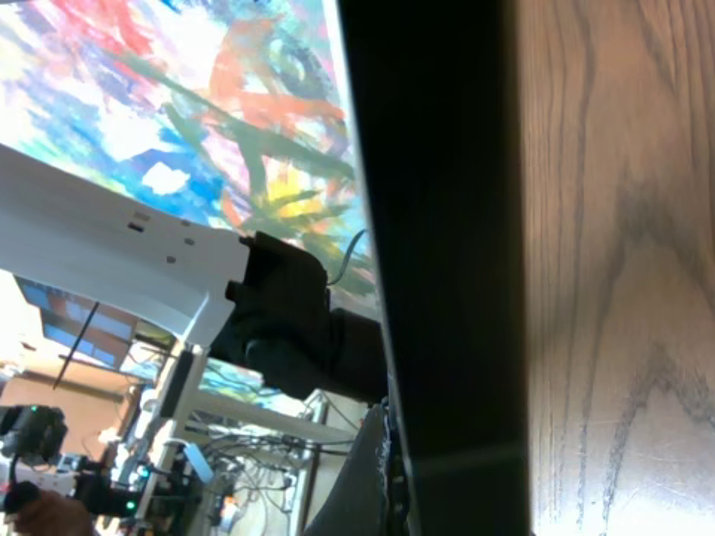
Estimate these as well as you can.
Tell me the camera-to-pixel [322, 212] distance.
4 ft
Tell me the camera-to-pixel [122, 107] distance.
3 ft
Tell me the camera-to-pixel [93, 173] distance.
4 ft
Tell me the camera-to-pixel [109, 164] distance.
4 ft
